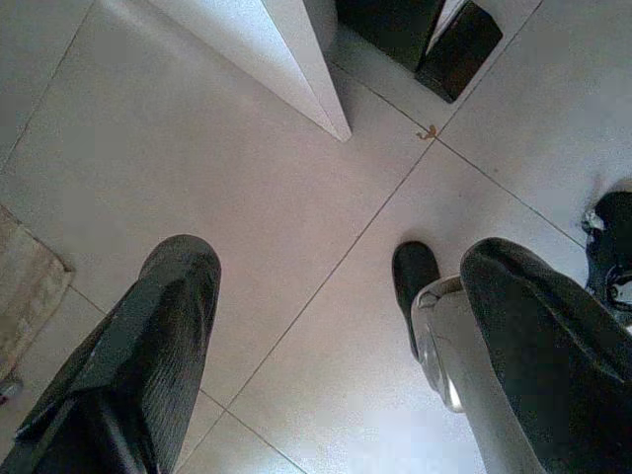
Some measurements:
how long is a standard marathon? about 42.2 km
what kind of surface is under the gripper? a light tiled floor
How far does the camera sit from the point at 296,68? That's 30.3 centimeters.
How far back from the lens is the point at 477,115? I'd estimate 59.1 centimeters.
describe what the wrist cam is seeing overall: The camera looks down at a pale tiled floor, with two dark gripper fingers reaching in from the bottom. A white panel edge and some dark items are at the top, and a beige cloth or mat is at the left edge. A dark shoe and the lower part of a light trouser leg show near the right finger, with another dark item at the far right.
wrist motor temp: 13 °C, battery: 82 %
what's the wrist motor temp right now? 13 °C
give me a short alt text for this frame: Gripper's view down onto a tiled floor with someone's foot close by.
